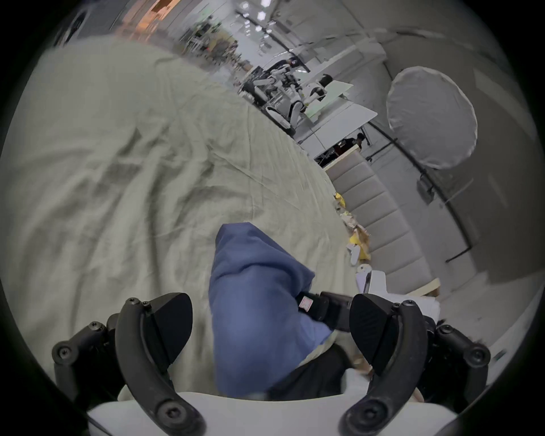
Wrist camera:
Q: When you look at this picture and think about how far things are from the camera, which would you say is nearer, the spot at (280,181) or the spot at (294,87)?
A: The spot at (280,181).
Q: which one is more distant the spot at (189,194) or the spot at (267,77)
A: The spot at (267,77).
Q: distance from camera to the spot at (378,192)? No need to be exact. Spell it out.
A: Ninety-two centimetres.
Q: Say the depth of the spot at (332,146). No need to be exact. Spell it out.
A: Two hundred sixty-four centimetres.
Q: So is the spot at (339,179) further from the camera than 200 centimetres, would you say? Write 1 for yes and 0 for no.
A: 0
Q: distance from the spot at (280,181) to the spot at (378,192)? No need to be exact. Spell it out.
A: Eighty-one centimetres.
